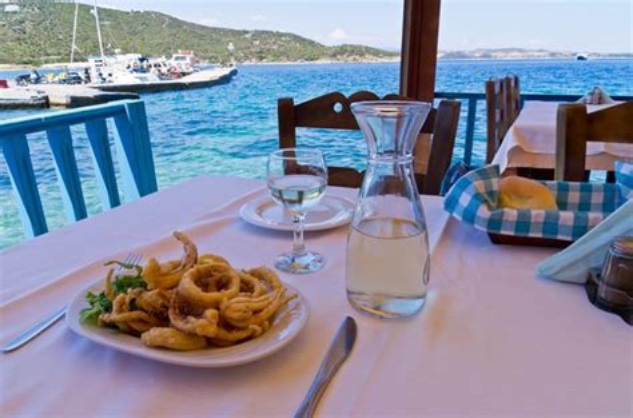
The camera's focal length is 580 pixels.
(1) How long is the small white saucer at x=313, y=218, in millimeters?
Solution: 174 mm.
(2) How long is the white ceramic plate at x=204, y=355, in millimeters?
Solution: 206 mm.
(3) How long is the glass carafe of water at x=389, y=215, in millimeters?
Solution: 228 mm.
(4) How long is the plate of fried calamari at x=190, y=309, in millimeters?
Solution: 223 mm.
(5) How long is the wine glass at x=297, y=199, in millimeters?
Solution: 158 mm.
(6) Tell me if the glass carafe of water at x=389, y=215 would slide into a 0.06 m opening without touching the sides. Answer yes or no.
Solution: No.
